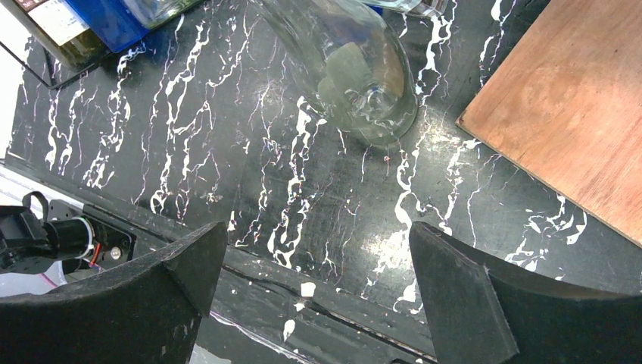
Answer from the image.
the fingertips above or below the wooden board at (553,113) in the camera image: Below
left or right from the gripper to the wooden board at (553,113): Right
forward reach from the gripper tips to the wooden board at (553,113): 163 mm
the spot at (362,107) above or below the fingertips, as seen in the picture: Above
